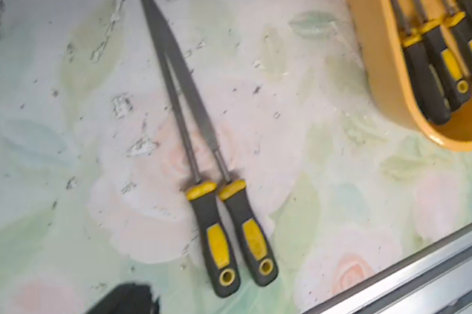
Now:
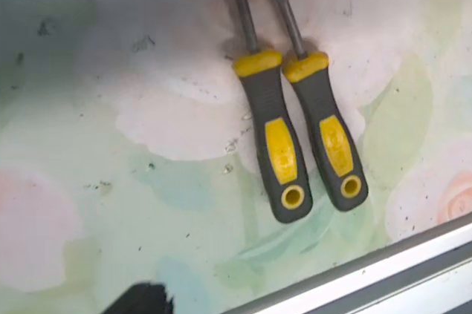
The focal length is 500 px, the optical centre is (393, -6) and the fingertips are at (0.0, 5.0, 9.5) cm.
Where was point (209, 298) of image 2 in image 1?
out of view
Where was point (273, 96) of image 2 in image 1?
[211, 210]
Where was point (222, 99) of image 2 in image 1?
[179, 218]
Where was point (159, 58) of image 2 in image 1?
[138, 195]
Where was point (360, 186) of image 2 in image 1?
[273, 267]
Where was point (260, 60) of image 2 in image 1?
[202, 188]
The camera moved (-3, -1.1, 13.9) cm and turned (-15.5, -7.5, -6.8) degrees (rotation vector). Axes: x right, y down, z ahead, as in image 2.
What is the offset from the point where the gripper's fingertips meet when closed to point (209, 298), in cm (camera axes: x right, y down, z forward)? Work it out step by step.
Same point in image 1: out of view, so can't triangulate
Depth by eye ≈ 18.7 cm
Right of the camera ≈ -6.9 cm
Down from the camera ≈ 10.6 cm
From the fingertips = (right, down, depth) - fingertips = (-6.9, 10.6, 18.7) - (0.0, 5.0, 9.5) = (-6.9, 5.6, 9.2) cm
Between the fingers? no
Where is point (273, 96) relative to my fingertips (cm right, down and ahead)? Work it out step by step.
Same point in image 1: (211, 210)
Lens distortion: small, but non-square pixels can throw off triangulation
Depth by eye ≈ 17.4 cm
Right of the camera ≈ -4.2 cm
Down from the camera ≈ 3.3 cm
From the fingertips = (right, down, depth) - fingertips = (-4.2, 3.3, 17.4) - (0.0, 5.0, 9.5) = (-4.2, -1.7, 7.9) cm
Between the fingers? no
